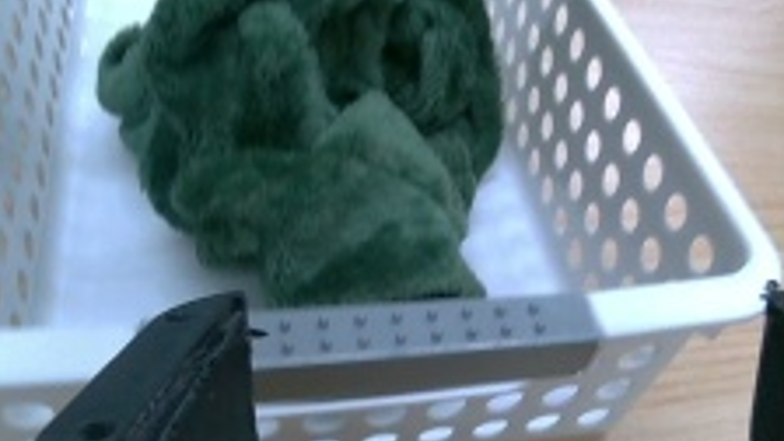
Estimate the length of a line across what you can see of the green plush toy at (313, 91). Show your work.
Real span ≈ 12.7 cm
Opposite edges: (103, 103), (498, 82)
Span in pixels = √((498 - 103)² + (103 - 82)²) = 396 px
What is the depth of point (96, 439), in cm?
6.8
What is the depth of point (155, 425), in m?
0.071
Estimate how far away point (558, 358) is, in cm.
13.9
